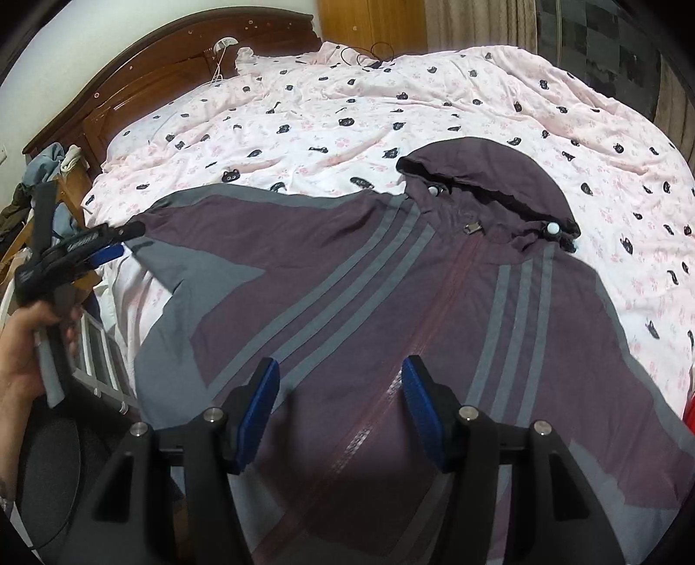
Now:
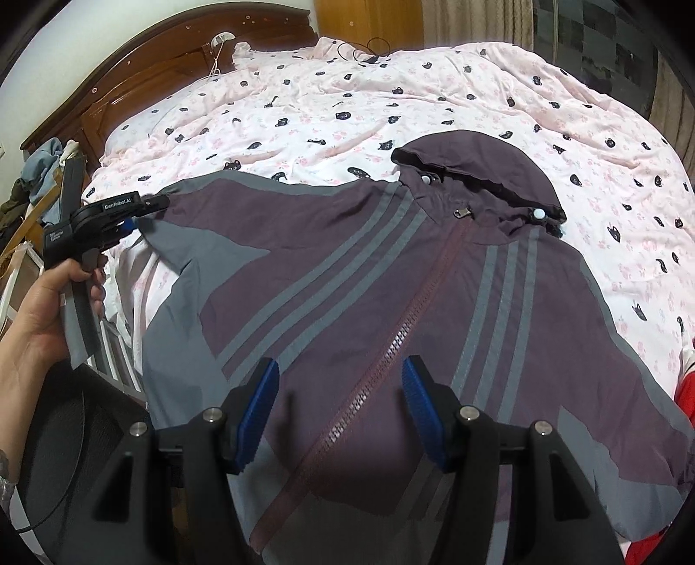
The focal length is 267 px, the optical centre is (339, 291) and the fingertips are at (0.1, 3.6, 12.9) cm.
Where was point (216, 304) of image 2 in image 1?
[208, 329]
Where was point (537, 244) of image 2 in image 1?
[552, 264]
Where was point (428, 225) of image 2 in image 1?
[436, 242]
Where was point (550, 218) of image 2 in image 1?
[563, 232]
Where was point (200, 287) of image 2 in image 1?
[191, 310]
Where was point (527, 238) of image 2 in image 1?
[541, 256]
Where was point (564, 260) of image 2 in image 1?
[579, 280]
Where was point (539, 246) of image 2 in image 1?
[554, 266]
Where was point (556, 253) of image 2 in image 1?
[571, 272]
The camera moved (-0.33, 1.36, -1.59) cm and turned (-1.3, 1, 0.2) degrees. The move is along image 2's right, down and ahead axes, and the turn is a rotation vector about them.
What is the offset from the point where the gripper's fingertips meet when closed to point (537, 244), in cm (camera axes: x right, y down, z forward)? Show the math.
Match in image 1: (552, 264)
Lens distortion: too large to triangulate
Estimated depth ≈ 18.2 cm
Right of the camera ≈ 17.1 cm
Down from the camera ≈ -4.0 cm
Offset = (right, down, depth) − fingertips = (17.1, -4.0, 18.2) − (0.1, 3.6, 12.9) = (17.0, -7.6, 5.3) cm
Between the fingers? no
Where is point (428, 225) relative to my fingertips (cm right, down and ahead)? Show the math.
Match in image 1: (436, 242)
Lens distortion: too large to triangulate
Estimated depth ≈ 22.1 cm
Right of the camera ≈ 7.9 cm
Down from the camera ≈ -5.8 cm
Offset = (right, down, depth) − fingertips = (7.9, -5.8, 22.1) − (0.1, 3.6, 12.9) = (7.8, -9.4, 9.2) cm
Between the fingers? no
